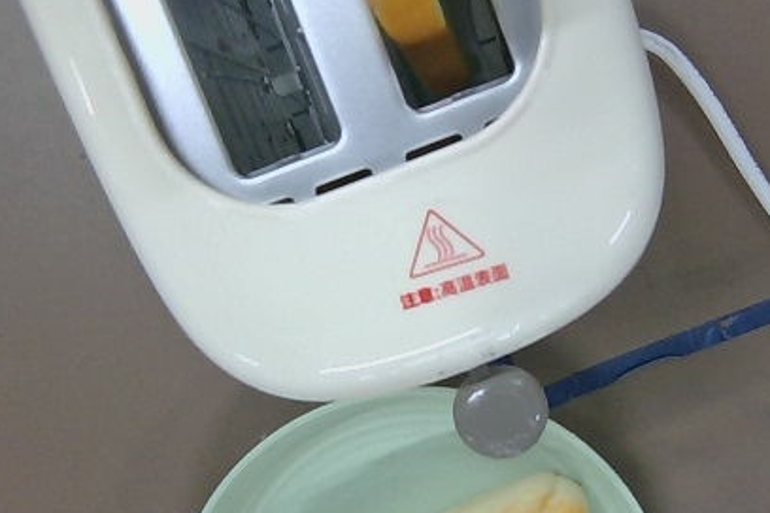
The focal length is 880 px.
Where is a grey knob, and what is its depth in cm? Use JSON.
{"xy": [501, 410], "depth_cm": 22.1}
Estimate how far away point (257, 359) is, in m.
0.199
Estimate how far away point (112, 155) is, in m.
0.192
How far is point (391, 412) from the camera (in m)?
0.348
